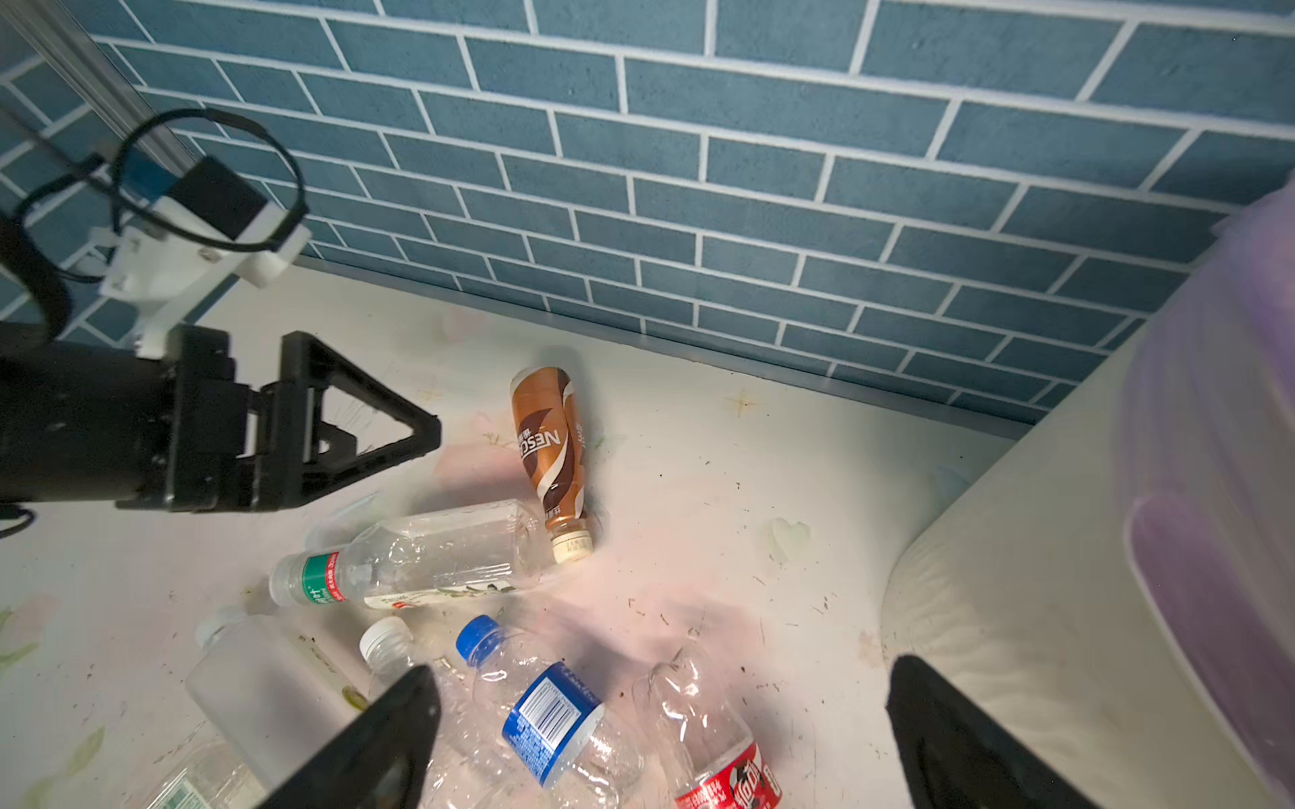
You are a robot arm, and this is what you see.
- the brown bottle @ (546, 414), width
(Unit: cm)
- 5.0 cm
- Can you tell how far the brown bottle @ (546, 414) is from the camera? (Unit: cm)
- 40.2 cm
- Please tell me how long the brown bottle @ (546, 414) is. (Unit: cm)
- 16.1 cm
